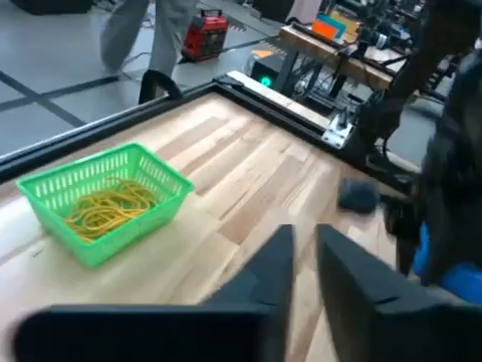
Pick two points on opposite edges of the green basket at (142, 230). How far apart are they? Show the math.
Physical span ~ 11.7 cm
Edge pixels: (88, 157), (138, 239)
Span in the image = sqrt((138 - 88)**2 + (239 - 157)**2) = 96 px
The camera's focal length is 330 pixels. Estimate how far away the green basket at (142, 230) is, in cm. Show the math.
Distance = focal length * physical span / span in the image = 330 * 11.7 / 96 = 40.2 cm
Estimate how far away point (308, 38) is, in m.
1.742
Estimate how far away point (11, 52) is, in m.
2.198
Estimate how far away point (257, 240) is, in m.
0.467
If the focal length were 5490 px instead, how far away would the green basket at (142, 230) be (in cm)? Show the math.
Distance = focal length * physical span / span in the image = 5490 * 11.7 / 96 = 669.1 cm
